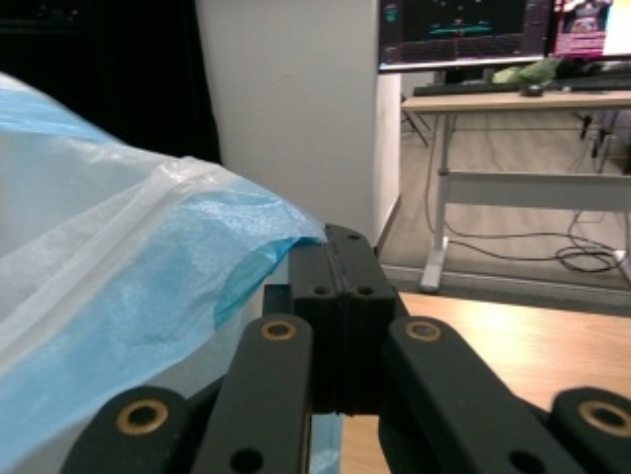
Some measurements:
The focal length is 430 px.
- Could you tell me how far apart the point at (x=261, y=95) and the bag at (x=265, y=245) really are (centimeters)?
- The Euclidean distance from the point at (x=261, y=95) to the bag at (x=265, y=245) measures 181.0 centimeters.
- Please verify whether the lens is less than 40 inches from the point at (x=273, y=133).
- no
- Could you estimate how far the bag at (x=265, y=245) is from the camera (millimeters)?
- Measured from the camera, the bag at (x=265, y=245) is 111 millimeters away.
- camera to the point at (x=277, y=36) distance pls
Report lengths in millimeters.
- The point at (x=277, y=36) appears at a camera distance of 1693 millimeters.
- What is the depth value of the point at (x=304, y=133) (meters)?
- Along the camera's viewing axis, the point at (x=304, y=133) is 1.837 meters out.
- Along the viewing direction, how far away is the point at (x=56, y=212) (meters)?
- The estimated depth of the point at (x=56, y=212) from the camera is 0.141 meters.
